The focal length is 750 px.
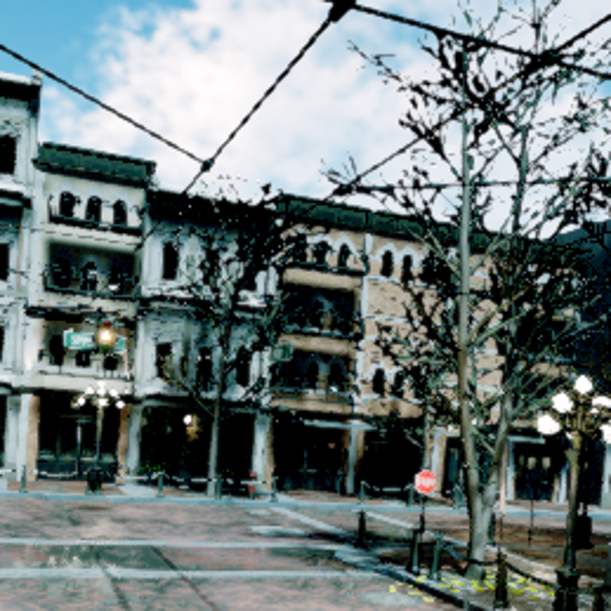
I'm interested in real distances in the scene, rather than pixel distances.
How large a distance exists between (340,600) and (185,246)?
20050mm

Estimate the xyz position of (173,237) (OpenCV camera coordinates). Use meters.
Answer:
(-5.15, -2.35, 29.63)

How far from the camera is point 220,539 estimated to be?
56.3ft

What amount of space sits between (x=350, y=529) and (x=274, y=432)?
10127 millimetres

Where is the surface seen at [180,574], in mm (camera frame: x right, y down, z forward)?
(-2261, 4852, 12780)

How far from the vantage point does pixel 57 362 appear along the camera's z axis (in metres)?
27.8

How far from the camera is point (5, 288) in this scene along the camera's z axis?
27.6 meters

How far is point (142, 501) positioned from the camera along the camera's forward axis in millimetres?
23312

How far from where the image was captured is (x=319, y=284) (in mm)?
31914

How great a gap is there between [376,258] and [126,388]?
1197 centimetres

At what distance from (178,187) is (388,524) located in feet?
49.5

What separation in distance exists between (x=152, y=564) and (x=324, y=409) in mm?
18247

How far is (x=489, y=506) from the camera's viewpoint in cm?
1411

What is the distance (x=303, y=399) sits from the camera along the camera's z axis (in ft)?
96.7

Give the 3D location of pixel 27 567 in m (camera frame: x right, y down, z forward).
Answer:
(-4.88, 4.59, 12.34)

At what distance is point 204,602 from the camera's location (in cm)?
1091

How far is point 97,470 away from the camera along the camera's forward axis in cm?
2329
